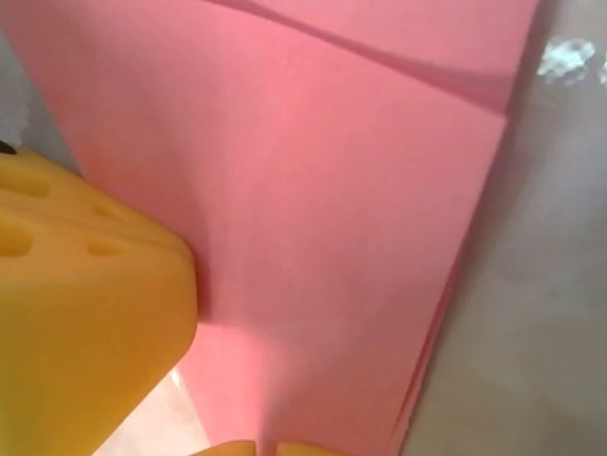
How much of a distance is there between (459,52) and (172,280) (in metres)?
0.05

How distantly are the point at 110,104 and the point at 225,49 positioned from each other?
24mm

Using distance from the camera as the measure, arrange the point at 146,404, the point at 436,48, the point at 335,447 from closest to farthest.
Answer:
the point at 436,48
the point at 335,447
the point at 146,404

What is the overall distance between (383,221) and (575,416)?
0.03m

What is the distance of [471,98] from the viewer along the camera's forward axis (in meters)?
0.06

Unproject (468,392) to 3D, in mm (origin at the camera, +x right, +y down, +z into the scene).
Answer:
(19, 19, 69)

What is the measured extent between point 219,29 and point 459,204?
0.04 m

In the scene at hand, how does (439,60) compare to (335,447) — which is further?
(335,447)

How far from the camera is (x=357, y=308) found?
0.242ft

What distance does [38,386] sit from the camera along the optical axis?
0.07 meters

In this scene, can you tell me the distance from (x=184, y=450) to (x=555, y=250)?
0.234 ft

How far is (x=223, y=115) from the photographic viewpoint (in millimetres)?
78

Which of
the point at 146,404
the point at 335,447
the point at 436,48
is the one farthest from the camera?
the point at 146,404

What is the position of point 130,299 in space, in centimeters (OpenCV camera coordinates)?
(-2.2, 0.9, 7.6)

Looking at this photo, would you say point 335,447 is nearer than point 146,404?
Yes

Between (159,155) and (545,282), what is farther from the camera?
(159,155)

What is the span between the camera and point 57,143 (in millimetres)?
101

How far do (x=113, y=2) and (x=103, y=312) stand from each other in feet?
0.14

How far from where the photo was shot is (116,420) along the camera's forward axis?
7.9 centimetres

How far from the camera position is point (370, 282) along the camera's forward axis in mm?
72

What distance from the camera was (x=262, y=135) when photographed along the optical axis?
0.247 feet

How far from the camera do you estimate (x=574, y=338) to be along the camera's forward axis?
6.2 cm

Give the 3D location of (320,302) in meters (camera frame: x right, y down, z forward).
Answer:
(0.002, 0.009, 0.077)
